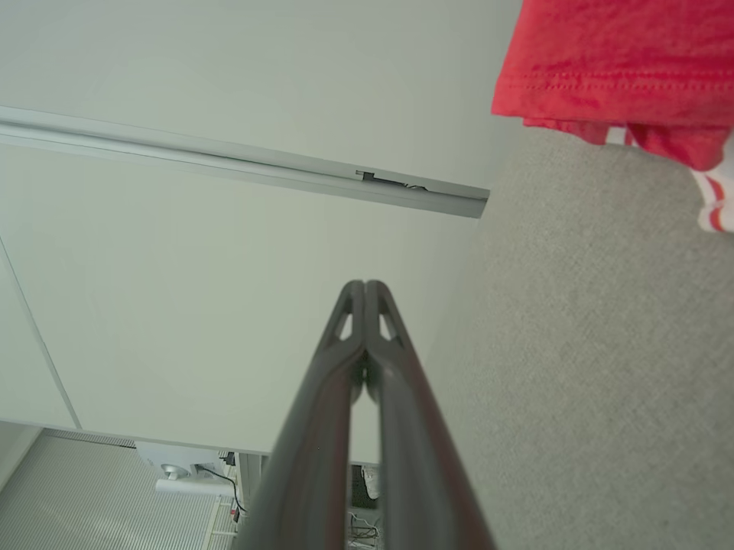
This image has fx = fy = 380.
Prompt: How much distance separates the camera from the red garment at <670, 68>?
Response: 10.7 cm.

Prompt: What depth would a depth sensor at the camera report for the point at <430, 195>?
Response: 72.2 cm.

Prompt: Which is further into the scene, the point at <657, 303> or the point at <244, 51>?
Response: The point at <244, 51>.

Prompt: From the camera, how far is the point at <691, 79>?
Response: 10.4 cm.

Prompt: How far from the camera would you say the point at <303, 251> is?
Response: 80.1 cm.

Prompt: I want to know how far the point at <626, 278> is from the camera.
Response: 18.3 cm.

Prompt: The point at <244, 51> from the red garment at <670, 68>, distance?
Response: 61.7 cm.

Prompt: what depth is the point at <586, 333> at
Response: 20.7 cm.

